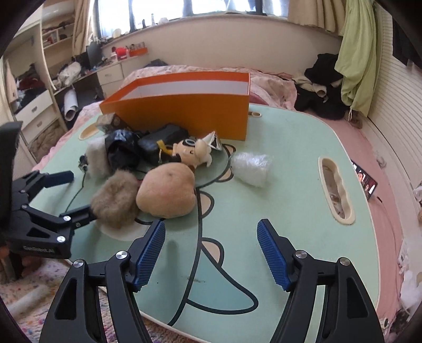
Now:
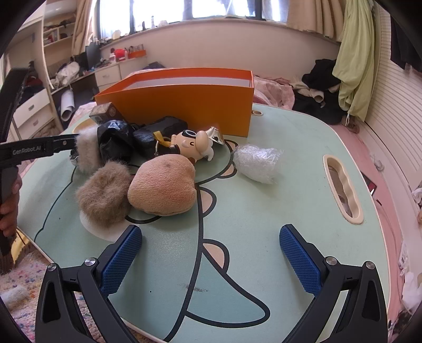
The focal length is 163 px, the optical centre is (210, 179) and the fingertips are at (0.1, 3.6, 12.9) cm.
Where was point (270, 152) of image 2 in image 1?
[262, 158]
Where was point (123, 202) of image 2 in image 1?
[132, 206]
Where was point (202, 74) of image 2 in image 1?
[202, 78]
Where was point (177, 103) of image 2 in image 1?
[177, 111]
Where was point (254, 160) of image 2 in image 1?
[247, 167]
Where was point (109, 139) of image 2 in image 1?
[116, 149]
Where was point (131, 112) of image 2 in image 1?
[135, 119]
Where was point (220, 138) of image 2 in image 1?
[219, 144]
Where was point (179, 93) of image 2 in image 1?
[179, 101]
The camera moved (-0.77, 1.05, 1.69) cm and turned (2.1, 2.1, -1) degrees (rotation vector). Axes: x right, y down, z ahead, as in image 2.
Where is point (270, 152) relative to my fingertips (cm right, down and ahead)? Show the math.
In image 1: (262, 158)
Lens distortion: too large to triangulate
Depth ≈ 13.4 cm
Right of the camera ≈ 5.2 cm
Down from the camera ≈ -2.4 cm
Offset = (right, down, depth) − fingertips = (5.2, -2.4, 13.4) − (0.1, 3.6, 12.9) = (5.1, -6.0, 0.5) cm
Between the fingers? no
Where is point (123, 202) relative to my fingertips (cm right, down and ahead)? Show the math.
In image 1: (132, 206)
Lens distortion: too large to triangulate
Depth ≈ 11.6 cm
Right of the camera ≈ -7.0 cm
Down from the camera ≈ 1.8 cm
Offset = (right, down, depth) − fingertips = (-7.0, 1.8, 11.6) − (0.1, 3.6, 12.9) = (-7.1, -1.8, -1.3) cm
Between the fingers? no
